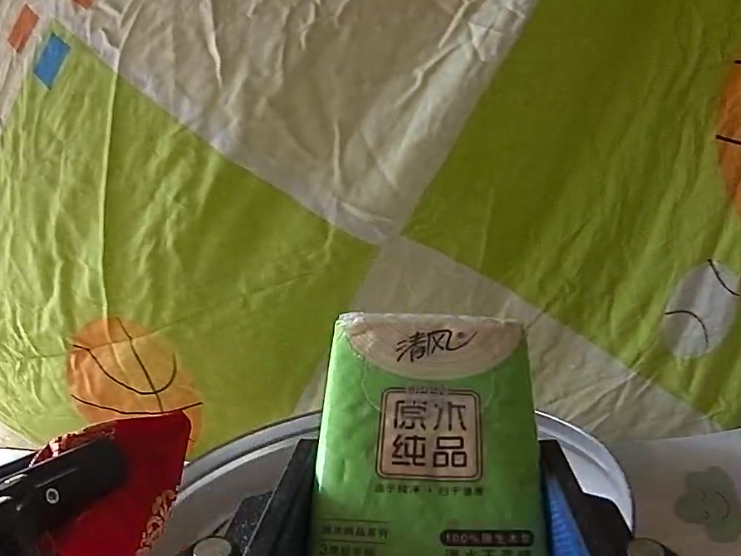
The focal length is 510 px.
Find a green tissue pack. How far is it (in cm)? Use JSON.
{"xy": [425, 500], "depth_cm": 9.7}
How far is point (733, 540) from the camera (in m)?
0.233
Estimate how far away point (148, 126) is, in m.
0.308
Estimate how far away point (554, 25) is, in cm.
27.0
